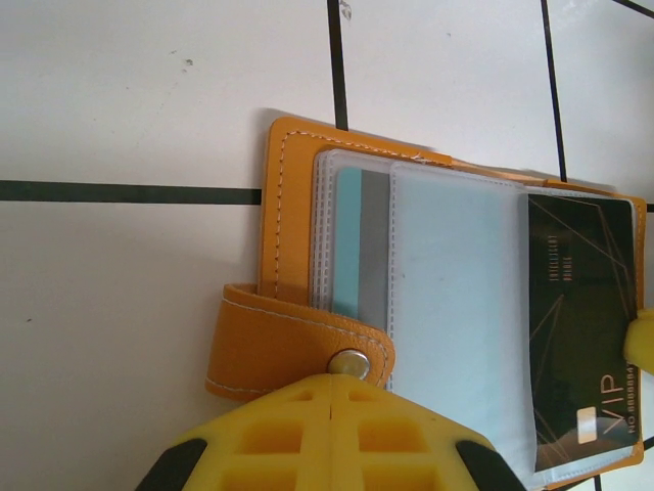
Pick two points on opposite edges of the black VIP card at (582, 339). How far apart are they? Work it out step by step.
Actual span ~ 8.6 cm
Endpoints: (578, 198), (586, 458)
Apparent span = sqrt((586 - 578)**2 + (458 - 198)**2) = 260 px
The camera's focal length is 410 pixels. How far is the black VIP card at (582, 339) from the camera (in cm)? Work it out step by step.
Distance = focal length * actual span / apparent span = 410 * 8.6 / 260 = 13.6 cm
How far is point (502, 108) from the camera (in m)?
0.144
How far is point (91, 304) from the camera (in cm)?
8.1
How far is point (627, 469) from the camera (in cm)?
15.9
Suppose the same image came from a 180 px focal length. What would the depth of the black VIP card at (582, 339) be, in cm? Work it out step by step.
Distance = focal length * actual span / apparent span = 180 * 8.6 / 260 = 6.0 cm
